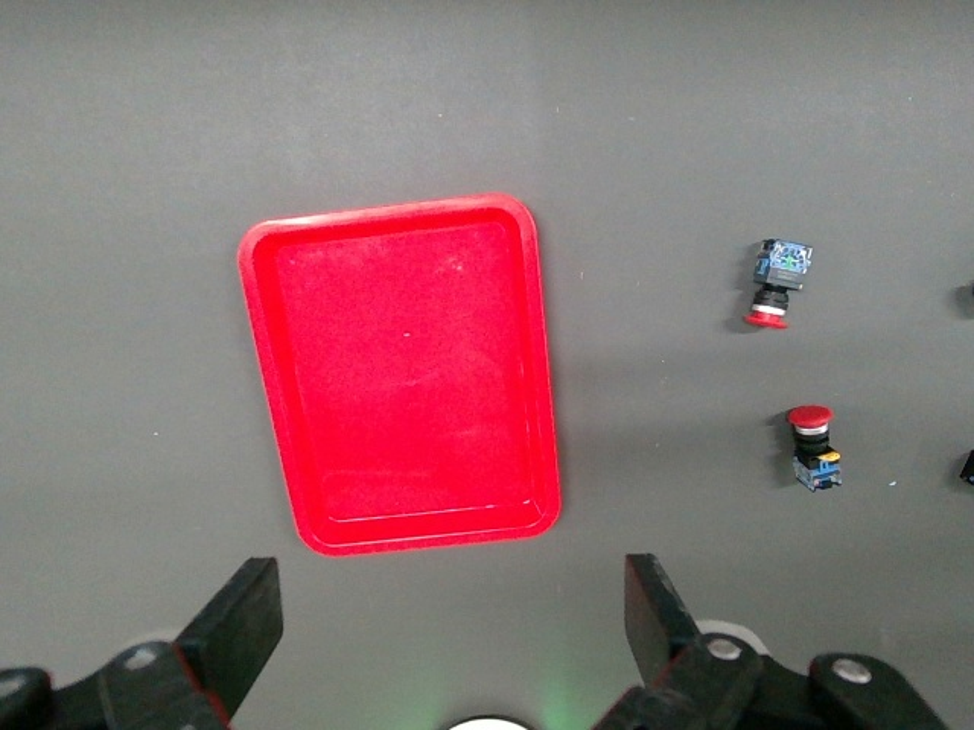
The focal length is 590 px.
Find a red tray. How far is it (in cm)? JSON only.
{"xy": [397, 315], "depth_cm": 56.0}
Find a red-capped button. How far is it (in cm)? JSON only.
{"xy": [807, 417], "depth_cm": 56.6}
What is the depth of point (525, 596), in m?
0.642
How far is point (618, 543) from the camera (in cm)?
62.5
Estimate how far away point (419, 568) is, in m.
0.633
